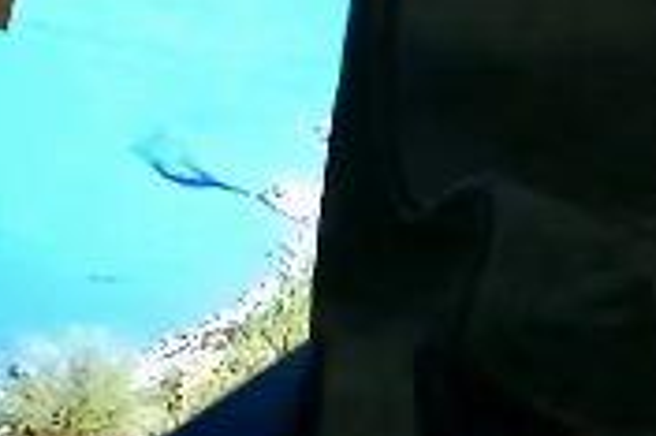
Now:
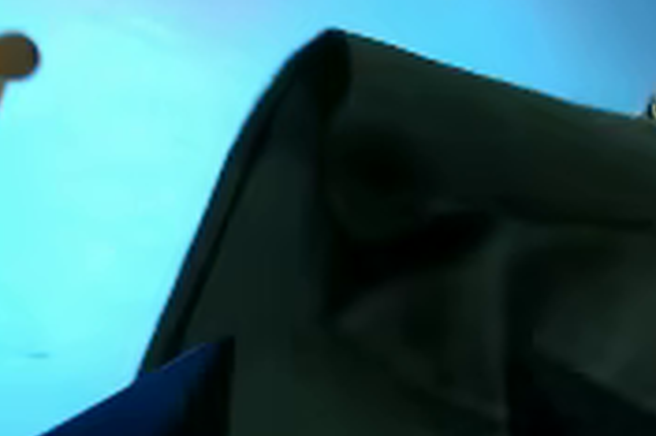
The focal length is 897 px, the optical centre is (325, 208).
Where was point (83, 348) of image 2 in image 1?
[139, 266]
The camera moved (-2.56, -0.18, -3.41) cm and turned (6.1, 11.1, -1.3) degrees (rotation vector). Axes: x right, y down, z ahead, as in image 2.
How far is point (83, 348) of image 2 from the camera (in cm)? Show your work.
Same point in image 1: (139, 266)
Lens distortion: small
Corrected for the turn = (139, 266) rotated by (-6.1, -11.1, 1.3) degrees = (-59, 363)
Shift in x = -59 − 83 = -142 px
Pixels from centre = -59 − 325 = -384 px
Depth = (focal length × move right − pixels from centre × move ahead) ÷ shift = (897 × (-2.56) − (-384) × (-3.41)) ÷ (-142) = (-2296.32 − 1309.44) ÷ (-142) = -3605.76 ÷ (-142) = 25.4 cm
